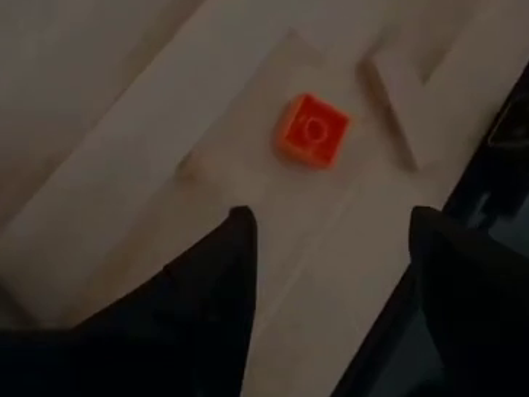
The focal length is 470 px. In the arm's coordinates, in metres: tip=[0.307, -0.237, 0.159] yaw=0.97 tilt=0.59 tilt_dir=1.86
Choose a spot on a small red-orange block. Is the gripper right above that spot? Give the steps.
Small red-orange block: pixel (313, 127)
Where the gripper would land: (200, 206)
Offset right in the image ≈ 0.056 m
Offset up in the image ≈ 0.043 m
Image right, in the arm's axes = (cos(yaw), sin(yaw)) = (cos(0.97), sin(0.97)) = (0.565, 0.825)
Image up, in the arm's axes = (-sin(yaw), cos(yaw)) = (-0.825, 0.565)
Move = offset right × image right + offset up × image up = 0.056 × (0.565, 0.825) + 0.043 × (-0.825, 0.565) = (-0.004, 0.070) m
New position = tip + move = (0.307, -0.237) + (-0.004, 0.070) = (0.303, -0.167) m
Length of the move = √((-0.004)² + 0.070²) = 0.070 m
Lined up (within 0.02 m)? 0.070 ≥ 0.02, so no
